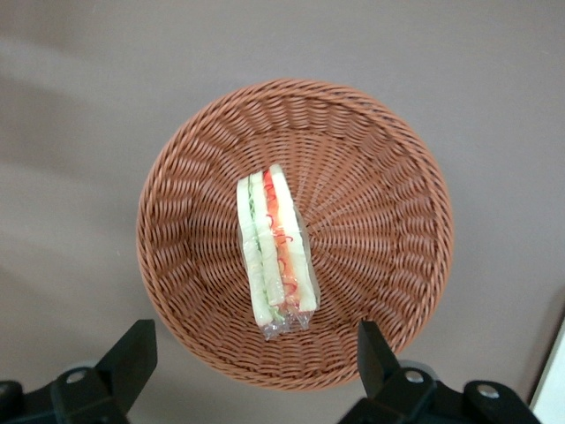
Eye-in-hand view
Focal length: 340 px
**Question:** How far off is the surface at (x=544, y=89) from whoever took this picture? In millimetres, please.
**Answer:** 349 mm or so.

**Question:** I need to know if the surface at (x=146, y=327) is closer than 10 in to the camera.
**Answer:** Yes

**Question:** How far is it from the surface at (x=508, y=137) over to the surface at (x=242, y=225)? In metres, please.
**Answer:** Roughly 0.291 m.

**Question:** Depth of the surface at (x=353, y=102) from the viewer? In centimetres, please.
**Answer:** Close to 29.5 cm.

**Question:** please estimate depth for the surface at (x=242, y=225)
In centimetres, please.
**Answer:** Depth: 28.9 cm.

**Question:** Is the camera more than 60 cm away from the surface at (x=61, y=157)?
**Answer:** No

